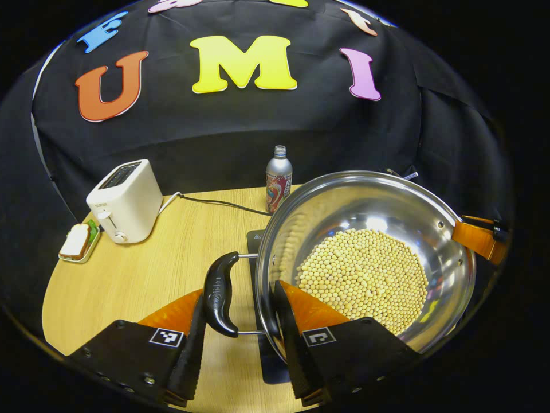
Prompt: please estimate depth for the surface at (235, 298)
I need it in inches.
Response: 10.6

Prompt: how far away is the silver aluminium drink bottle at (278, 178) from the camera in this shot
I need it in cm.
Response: 40.0

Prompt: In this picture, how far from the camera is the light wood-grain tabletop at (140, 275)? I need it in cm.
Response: 27.5

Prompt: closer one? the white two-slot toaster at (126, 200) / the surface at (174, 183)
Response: white two-slot toaster at (126, 200)

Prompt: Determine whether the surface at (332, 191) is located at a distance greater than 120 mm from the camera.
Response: yes

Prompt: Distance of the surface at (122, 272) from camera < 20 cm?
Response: no

